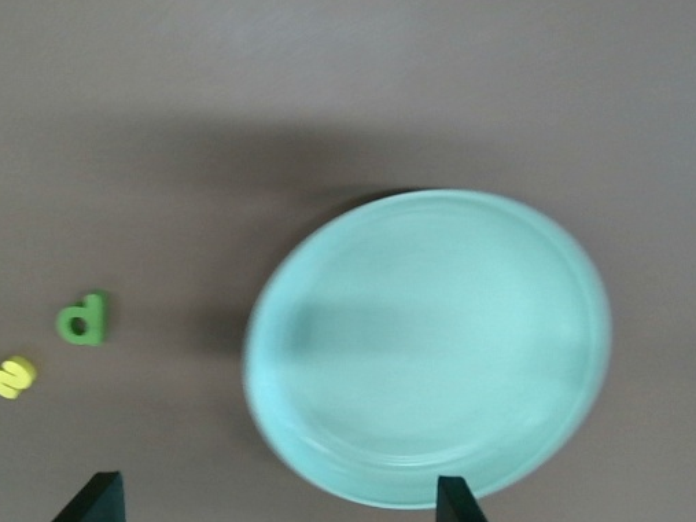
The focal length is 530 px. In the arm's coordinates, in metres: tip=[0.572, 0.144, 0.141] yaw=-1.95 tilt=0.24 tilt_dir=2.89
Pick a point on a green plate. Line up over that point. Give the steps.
Green plate: pixel (427, 342)
Where the gripper would land: (290, 319)
Error right in the image ≈ 0.079 m
Error up in the image ≈ -0.020 m
Image right, in the arm's axes = (cos(yaw), sin(yaw)) = (cos(-1.95), sin(-1.95)) = (-0.370, -0.929)
Image up, in the arm's axes = (-sin(yaw), cos(yaw)) = (0.929, -0.370)
Move = error right · image right + error up · image up = 0.079 · (-0.370, -0.929) + (-0.020) · (0.929, -0.370) = (-0.048, -0.066) m
New position = tip + move = (0.572, 0.144) + (-0.048, -0.066) = (0.524, 0.078) m
Length of the move = √((-0.048)² + (-0.066)²) = 0.082 m
Lined up before moving (within 0.02 m)? 0.082 ≥ 0.02, so no
